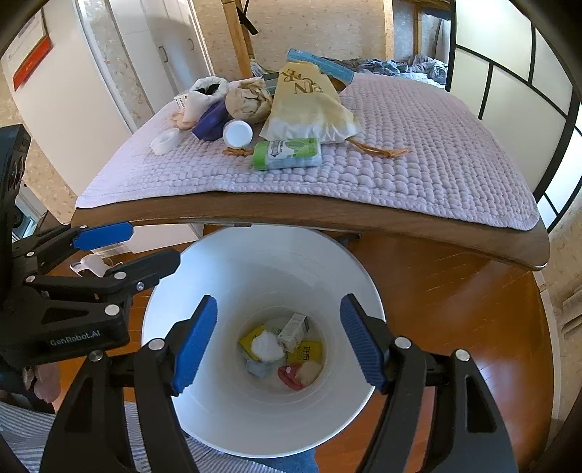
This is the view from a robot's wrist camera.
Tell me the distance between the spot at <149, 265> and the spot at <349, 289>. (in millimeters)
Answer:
I get 218 mm.
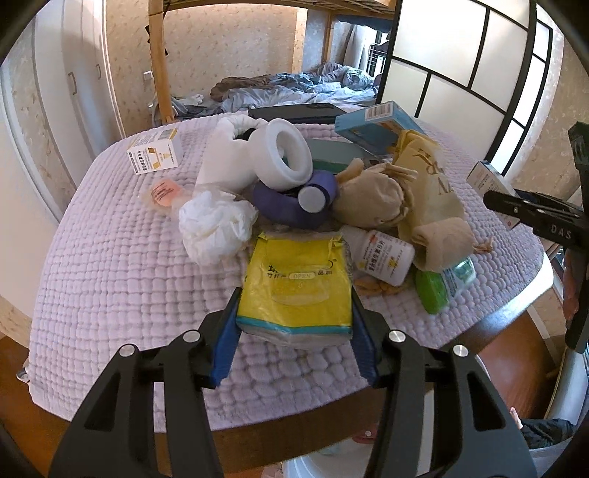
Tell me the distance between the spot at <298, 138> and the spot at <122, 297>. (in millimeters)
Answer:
I get 179 mm.
